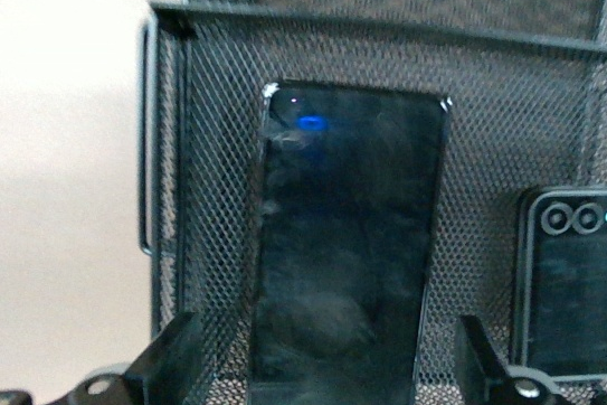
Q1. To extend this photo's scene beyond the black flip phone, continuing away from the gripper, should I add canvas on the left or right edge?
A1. right

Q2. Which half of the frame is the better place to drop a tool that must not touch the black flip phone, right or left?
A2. left

